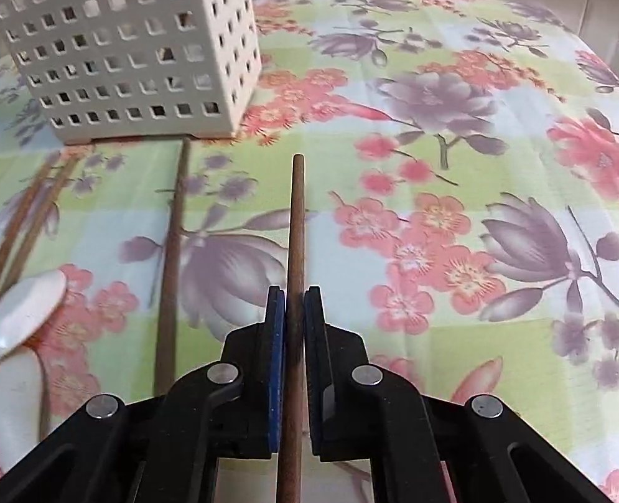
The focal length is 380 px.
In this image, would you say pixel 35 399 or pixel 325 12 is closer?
pixel 35 399

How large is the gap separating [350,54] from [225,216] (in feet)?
0.571

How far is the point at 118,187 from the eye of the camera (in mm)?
201

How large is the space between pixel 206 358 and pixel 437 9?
37.8 centimetres

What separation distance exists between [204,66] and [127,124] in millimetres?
72

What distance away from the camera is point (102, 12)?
0.144m

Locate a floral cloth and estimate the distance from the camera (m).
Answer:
(507, 167), 0.188 m

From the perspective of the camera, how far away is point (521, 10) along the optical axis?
0.325 m

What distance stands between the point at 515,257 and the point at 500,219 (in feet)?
0.073

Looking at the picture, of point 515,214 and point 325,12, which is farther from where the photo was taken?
point 325,12

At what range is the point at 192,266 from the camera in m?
0.167

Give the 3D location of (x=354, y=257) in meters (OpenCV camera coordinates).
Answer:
(0.019, 0.003, 0.165)

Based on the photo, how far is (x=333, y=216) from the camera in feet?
0.584

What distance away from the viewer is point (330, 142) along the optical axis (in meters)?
0.208

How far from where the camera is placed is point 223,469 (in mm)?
119

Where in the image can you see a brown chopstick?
[296,223]

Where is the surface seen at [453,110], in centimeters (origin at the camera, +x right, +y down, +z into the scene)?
(9.2, -8.6, 21.9)

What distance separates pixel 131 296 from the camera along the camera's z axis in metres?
0.160

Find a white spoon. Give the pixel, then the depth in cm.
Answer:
[22, 311], 13.6 cm

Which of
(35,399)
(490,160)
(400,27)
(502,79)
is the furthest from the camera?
(400,27)

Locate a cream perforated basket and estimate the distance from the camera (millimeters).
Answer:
(128, 43), 160 millimeters
